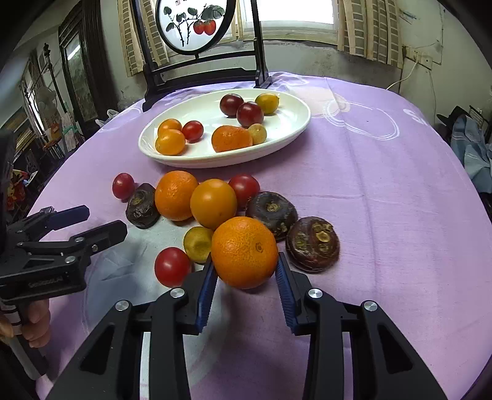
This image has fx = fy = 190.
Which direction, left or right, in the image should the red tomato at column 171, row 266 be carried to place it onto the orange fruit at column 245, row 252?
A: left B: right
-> B
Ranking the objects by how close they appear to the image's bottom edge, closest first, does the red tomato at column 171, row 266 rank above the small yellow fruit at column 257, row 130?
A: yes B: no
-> A
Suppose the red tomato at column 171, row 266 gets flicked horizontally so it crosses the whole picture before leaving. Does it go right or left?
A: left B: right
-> B
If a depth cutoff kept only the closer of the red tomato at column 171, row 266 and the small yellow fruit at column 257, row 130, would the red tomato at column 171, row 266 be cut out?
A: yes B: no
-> B
